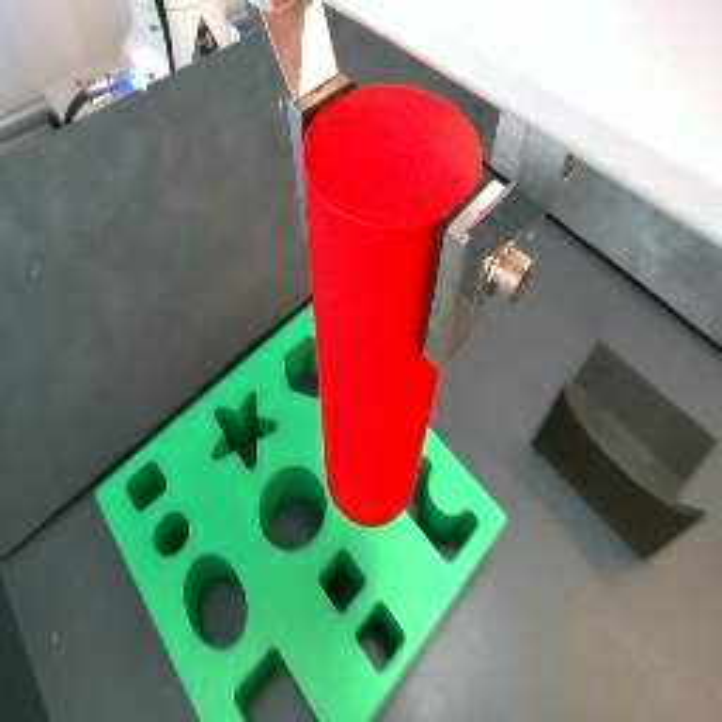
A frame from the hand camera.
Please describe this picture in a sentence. A metal gripper holds a red cylinder above a green board with variously shaped holes, with a dark curved block lying nearby on a grey surface.
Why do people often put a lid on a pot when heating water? A lid keeps the heat in, so the water boils sooner.
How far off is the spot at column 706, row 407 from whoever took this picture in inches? 18.0 in.
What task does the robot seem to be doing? It seems to be fitting a held piece into the matching hole of a shape-sorting board.
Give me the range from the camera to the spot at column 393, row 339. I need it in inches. 5.5 in.
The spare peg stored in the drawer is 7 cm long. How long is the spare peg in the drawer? 7 cm
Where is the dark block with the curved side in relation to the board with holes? It is lying on the grey surface to the right of the board.
